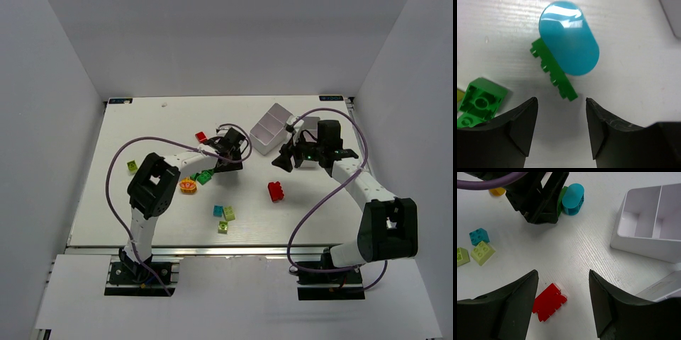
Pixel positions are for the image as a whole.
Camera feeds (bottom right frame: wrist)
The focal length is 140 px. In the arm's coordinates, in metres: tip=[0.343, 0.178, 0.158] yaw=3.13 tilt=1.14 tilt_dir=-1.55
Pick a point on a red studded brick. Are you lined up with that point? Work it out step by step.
Red studded brick: at (549, 302)
Going straight down, the gripper lands at: (571, 282)
Gap right in the image ≈ -0.040 m
Gap up in the image ≈ -0.037 m
Image right, in the arm's axes = (cos(yaw), sin(yaw)) = (cos(3.13), sin(3.13)) = (-1.000, 0.012)
Image up, in the arm's axes = (-sin(yaw), cos(yaw)) = (-0.012, -1.000)
Move = gap right * image right + gap up * image up = -0.040 * (-1.000, 0.012) + (-0.037) * (-0.012, -1.000) = (0.040, 0.037) m
New position = tip + move = (0.343, 0.178) + (0.040, 0.037) = (0.383, 0.215) m
Distance to move = sqrt(0.040^2 + 0.037^2) = 0.054 m
Lined up (within 0.02 m)? 0.054 >= 0.02, so no
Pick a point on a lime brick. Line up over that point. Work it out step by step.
Lime brick: at (482, 251)
Going straight down, the gripper lands at: (571, 282)
Gap right in the image ≈ -0.197 m
Gap up in the image ≈ 0.067 m
Image right, in the arm's axes = (cos(yaw), sin(yaw)) = (cos(3.13), sin(3.13)) = (-1.000, 0.012)
Image up, in the arm's axes = (-sin(yaw), cos(yaw)) = (-0.012, -1.000)
Move = gap right * image right + gap up * image up = -0.197 * (-1.000, 0.012) + 0.067 * (-0.012, -1.000) = (0.196, -0.069) m
New position = tip + move = (0.343, 0.178) + (0.196, -0.069) = (0.539, 0.109) m
Distance to move = sqrt(0.196^2 + (-0.069)^2) = 0.208 m
Lined up to begin with (within 0.02 m)? 0.208 >= 0.02, so no
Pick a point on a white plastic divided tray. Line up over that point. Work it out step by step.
White plastic divided tray: at (646, 245)
Going straight down, the gripper lands at: (571, 282)
Gap right in the image ≈ 0.130 m
Gap up in the image ≈ 0.058 m
Image right, in the arm's axes = (cos(yaw), sin(yaw)) = (cos(3.13), sin(3.13)) = (-1.000, 0.012)
Image up, in the arm's axes = (-sin(yaw), cos(yaw)) = (-0.012, -1.000)
Move = gap right * image right + gap up * image up = 0.130 * (-1.000, 0.012) + 0.058 * (-0.012, -1.000) = (-0.131, -0.056) m
New position = tip + move = (0.343, 0.178) + (-0.131, -0.056) = (0.212, 0.122) m
Distance to move = sqrt((-0.131)^2 + (-0.056)^2) = 0.142 m
Lined up to begin with (within 0.02 m)? 0.142 >= 0.02, so no
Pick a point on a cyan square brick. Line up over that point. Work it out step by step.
Cyan square brick: at (478, 236)
Going straight down, the gripper lands at: (571, 282)
Gap right in the image ≈ -0.210 m
Gap up in the image ≈ 0.104 m
Image right, in the arm's axes = (cos(yaw), sin(yaw)) = (cos(3.13), sin(3.13)) = (-1.000, 0.012)
Image up, in the arm's axes = (-sin(yaw), cos(yaw)) = (-0.012, -1.000)
Move = gap right * image right + gap up * image up = -0.210 * (-1.000, 0.012) + 0.104 * (-0.012, -1.000) = (0.209, -0.107) m
New position = tip + move = (0.343, 0.178) + (0.209, -0.107) = (0.552, 0.071) m
Distance to move = sqrt(0.209^2 + (-0.107)^2) = 0.235 m
Lined up to begin with (within 0.02 m)? 0.235 >= 0.02, so no
